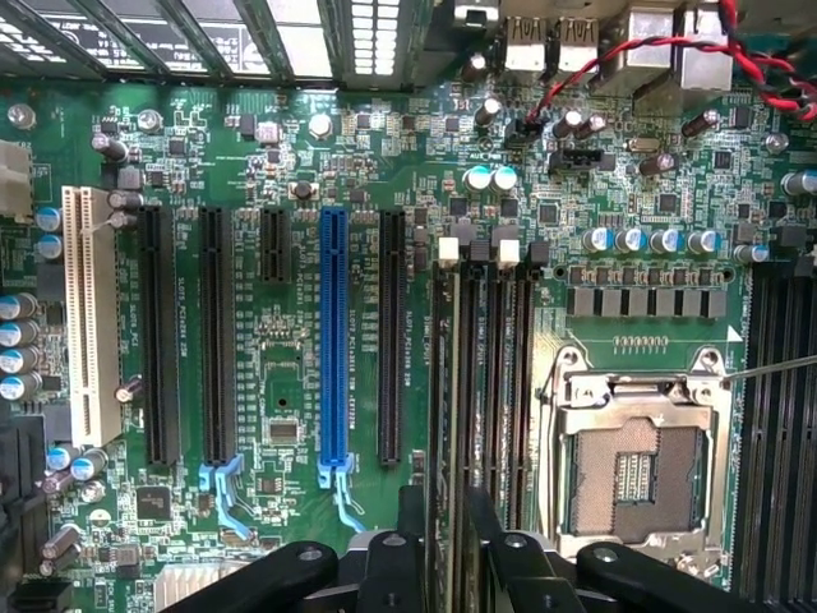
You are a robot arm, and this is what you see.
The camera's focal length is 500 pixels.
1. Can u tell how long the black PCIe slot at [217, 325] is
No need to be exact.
approx. 4 in
